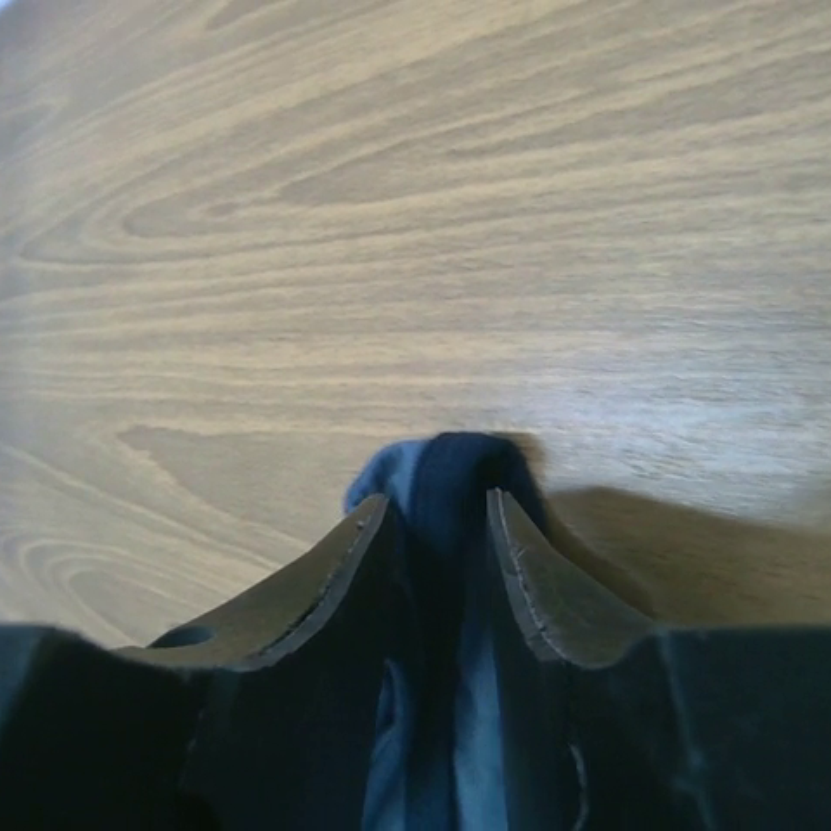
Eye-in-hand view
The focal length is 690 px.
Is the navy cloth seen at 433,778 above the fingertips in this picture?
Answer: No.
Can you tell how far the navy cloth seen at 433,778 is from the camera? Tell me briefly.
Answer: Maybe 16.7 centimeters.
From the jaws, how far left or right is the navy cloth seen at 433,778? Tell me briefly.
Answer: Roughly 0.2 centimeters to the left.
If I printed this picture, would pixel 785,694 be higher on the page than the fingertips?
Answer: No.
